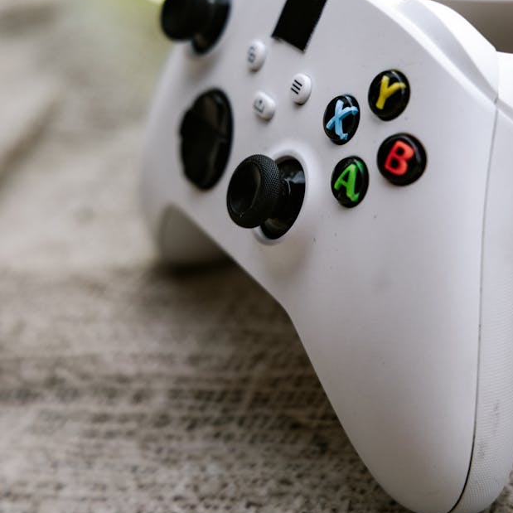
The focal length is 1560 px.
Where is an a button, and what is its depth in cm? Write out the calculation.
Pixel: (206, 138)
Endpoints: (200, 188), (212, 89)
Apparent size = √((212 − 200)² + (188 − 89)²) = 100 px
Actual size ≈ 2.4 cm
Depth = focal length × actual size / apparent size = 1560 × 2.4 / 100 = 37.4 cm
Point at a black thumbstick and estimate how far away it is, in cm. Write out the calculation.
Pixel: (266, 193)
Endpoints: (244, 227), (290, 158)
Apparent size = √((290 − 244)² + (227 − 158)²) = 83 px
Actual size ≈ 1.8 cm
Depth = focal length × actual size / apparent size = 1560 × 1.8 / 83 = 33.8 cm
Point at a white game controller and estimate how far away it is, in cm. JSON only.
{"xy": [360, 195], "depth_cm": 32.3}
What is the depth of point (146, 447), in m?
0.37
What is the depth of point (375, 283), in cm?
31.8
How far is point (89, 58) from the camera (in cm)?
53.2
